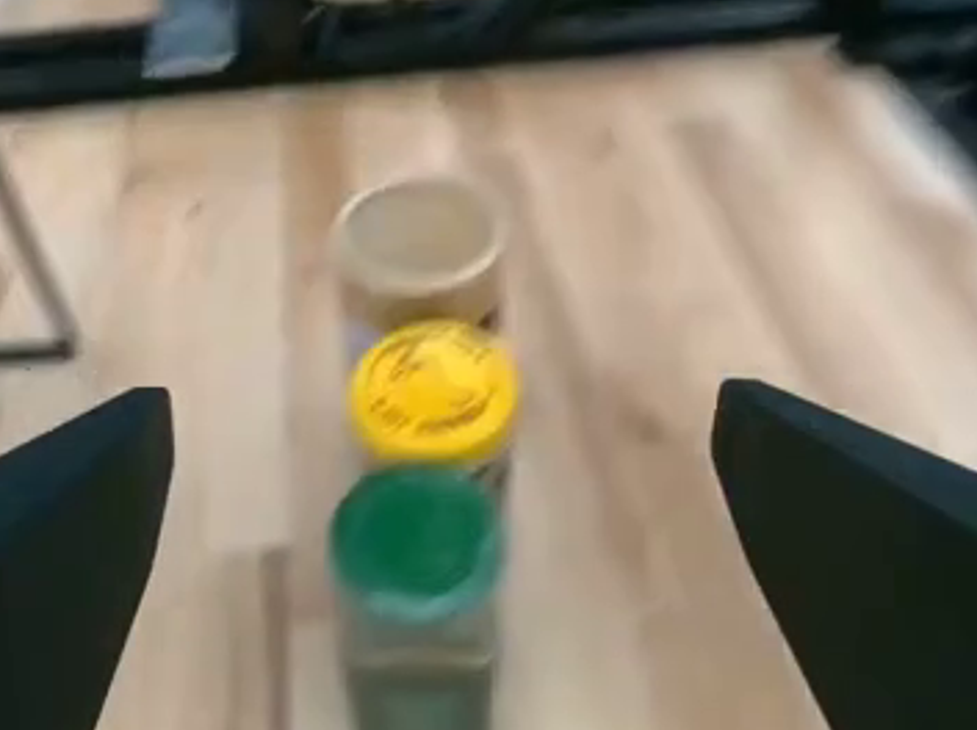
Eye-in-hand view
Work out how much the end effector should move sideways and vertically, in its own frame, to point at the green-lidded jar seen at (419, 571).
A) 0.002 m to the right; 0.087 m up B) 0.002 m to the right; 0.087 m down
B

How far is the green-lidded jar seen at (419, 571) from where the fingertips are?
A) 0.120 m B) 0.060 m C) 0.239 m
A

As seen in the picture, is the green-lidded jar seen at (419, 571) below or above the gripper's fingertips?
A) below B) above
A

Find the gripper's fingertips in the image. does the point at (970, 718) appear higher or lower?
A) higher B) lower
B

